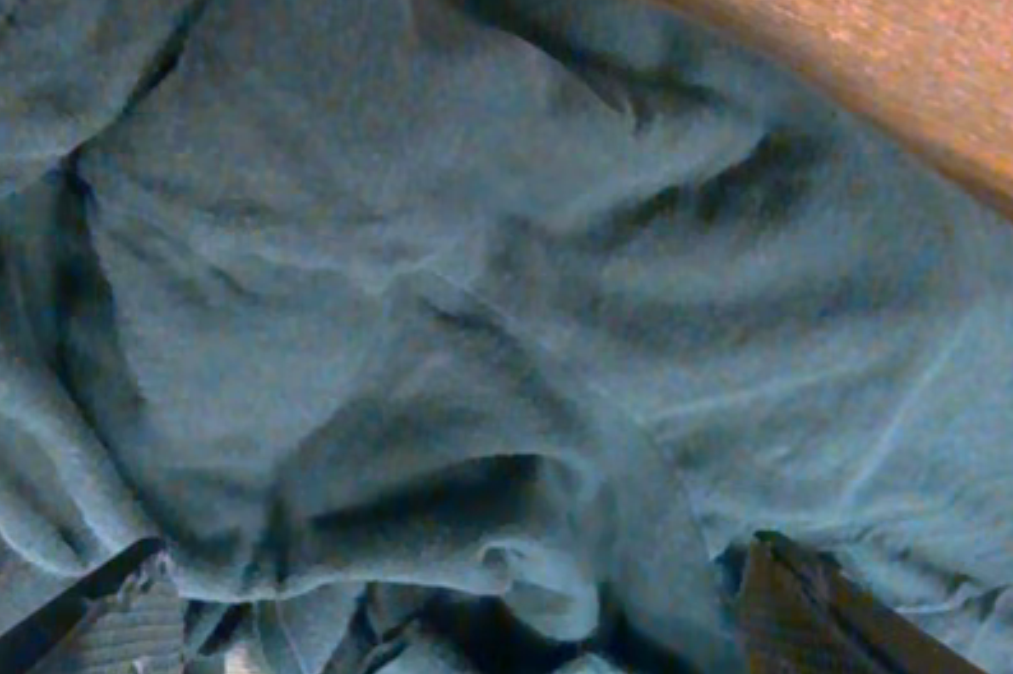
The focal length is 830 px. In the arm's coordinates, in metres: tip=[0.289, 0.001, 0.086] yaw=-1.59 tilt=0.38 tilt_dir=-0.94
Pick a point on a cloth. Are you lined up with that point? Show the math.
Cloth: pixel (417, 289)
Spot straight below the gripper: (338, 354)
Offset right in the picture ≈ 0.017 m
Offset up in the picture ≈ 0.013 m
Picture right, in the arm's axes = (cos(yaw), sin(yaw)) = (cos(-1.59), sin(-1.59)) = (-0.019, -1.000)
Picture up, in the arm's axes = (-sin(yaw), cos(yaw)) = (1.000, -0.019)
Move = offset right · picture right + offset up · picture up = 0.017 · (-0.019, -1.000) + 0.013 · (1.000, -0.019) = (0.013, -0.017) m
Goal = tip + move = (0.289, 0.001) + (0.013, -0.017) = (0.302, -0.016) m
Length of the move = √(0.013² + (-0.017)²) = 0.021 m
Lined up (within 0.02 m)? 0.021 ≥ 0.02, so no
